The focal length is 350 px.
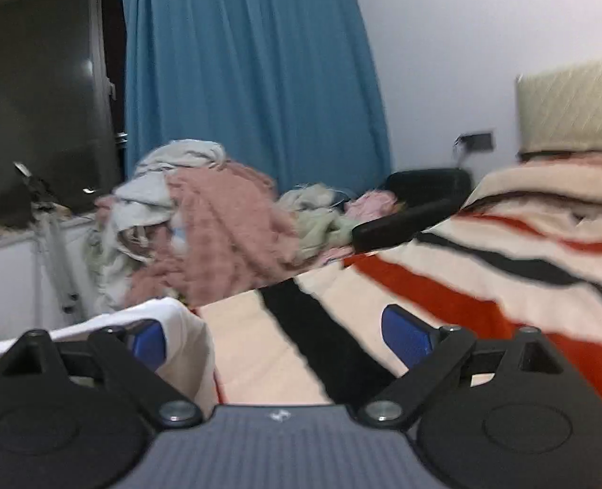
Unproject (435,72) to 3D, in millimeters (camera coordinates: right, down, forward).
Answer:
(696, -857, 1535)

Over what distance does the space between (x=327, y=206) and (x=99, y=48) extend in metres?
1.519

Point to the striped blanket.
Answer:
(513, 273)

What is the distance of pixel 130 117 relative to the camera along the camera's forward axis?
143.6cm

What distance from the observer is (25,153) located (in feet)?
4.536

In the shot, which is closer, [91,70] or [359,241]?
[359,241]

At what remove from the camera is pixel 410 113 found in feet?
5.902

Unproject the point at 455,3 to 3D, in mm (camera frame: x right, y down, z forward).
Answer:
(749, -1115, 1249)

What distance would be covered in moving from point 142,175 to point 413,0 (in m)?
1.610

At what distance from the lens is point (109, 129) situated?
1.569 m

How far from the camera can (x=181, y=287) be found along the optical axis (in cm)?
114.2

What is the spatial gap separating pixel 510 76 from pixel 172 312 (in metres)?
1.575

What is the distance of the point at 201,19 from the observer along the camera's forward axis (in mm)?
1520

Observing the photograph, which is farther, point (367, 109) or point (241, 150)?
point (367, 109)

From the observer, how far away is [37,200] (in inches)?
43.04

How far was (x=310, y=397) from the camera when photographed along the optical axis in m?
0.393

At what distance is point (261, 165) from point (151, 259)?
825mm

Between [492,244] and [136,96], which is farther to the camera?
[136,96]
